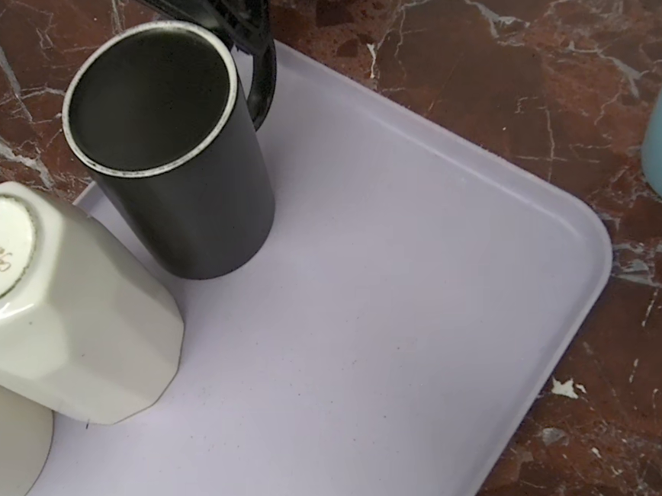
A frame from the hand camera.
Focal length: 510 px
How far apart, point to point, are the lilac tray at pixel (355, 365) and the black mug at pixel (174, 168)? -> around 5.1 inches
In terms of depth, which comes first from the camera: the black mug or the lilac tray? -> the black mug
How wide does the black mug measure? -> around 2.8 inches
